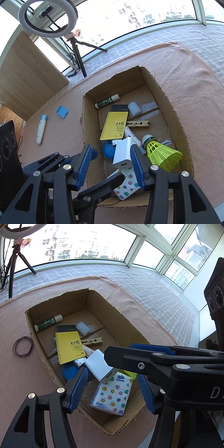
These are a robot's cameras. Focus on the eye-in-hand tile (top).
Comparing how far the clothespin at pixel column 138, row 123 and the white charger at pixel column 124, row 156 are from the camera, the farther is the clothespin.
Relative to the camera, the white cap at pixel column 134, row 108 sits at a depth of 9.1 in.
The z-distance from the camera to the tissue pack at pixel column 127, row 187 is 5.7 in.
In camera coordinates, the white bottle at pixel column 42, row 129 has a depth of 15.8 in.
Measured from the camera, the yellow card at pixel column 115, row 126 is 8.9 in away.
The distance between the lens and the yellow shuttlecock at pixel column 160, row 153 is 5.1 in.
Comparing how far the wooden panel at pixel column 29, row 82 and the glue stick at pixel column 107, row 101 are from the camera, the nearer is the glue stick.
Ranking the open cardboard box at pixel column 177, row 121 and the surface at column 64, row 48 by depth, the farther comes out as the surface at column 64, row 48.
